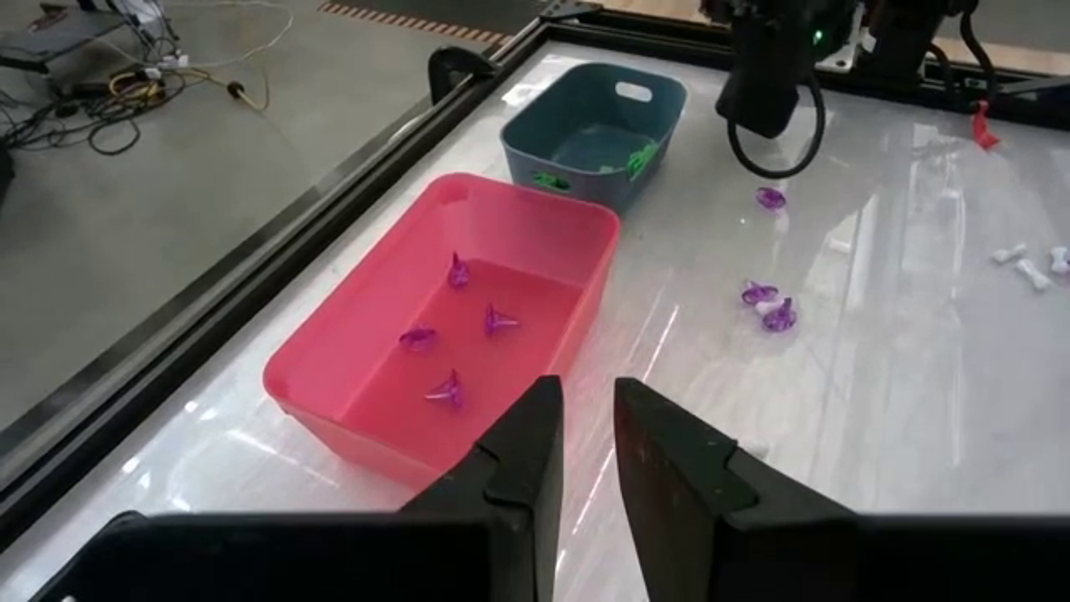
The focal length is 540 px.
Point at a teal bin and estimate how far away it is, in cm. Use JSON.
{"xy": [585, 141], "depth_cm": 48.2}
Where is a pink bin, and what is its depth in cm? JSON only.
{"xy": [532, 239], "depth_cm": 36.1}
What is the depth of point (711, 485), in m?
0.064
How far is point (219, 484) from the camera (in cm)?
28.8
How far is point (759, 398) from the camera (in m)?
0.311
